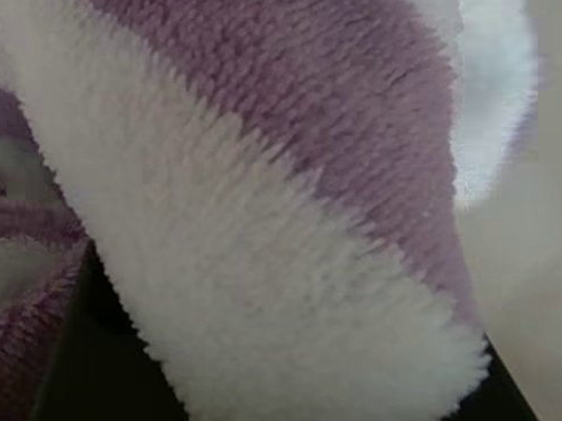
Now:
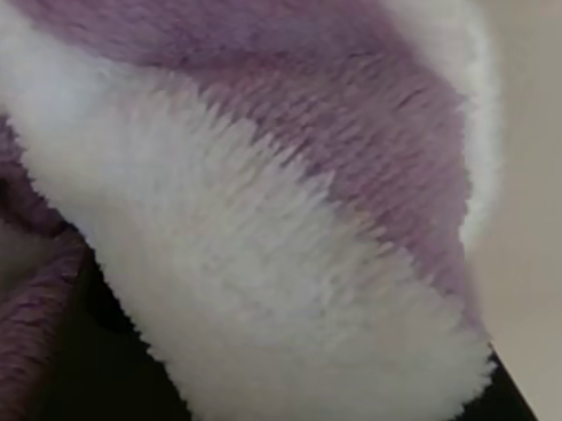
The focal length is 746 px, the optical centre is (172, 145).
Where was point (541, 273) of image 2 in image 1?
out of view
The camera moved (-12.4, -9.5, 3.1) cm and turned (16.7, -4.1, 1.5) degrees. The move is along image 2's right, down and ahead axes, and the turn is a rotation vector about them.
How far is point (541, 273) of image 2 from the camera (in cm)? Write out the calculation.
Same point in image 1: out of view, so can't triangulate
Depth by eye ≈ 16.9 cm
